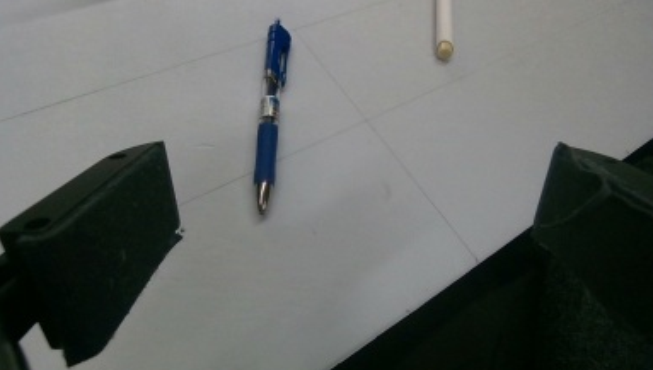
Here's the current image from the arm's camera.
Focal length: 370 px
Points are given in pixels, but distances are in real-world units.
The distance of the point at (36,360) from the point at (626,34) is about 45.8 cm.
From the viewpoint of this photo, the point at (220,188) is 19.5 cm away.
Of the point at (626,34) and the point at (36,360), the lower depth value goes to the point at (36,360).
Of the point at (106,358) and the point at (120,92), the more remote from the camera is the point at (120,92).
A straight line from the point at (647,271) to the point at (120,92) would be 24.4 cm long.
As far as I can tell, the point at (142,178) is 7.6 cm from the camera.
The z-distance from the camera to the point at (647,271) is 5.9 cm.
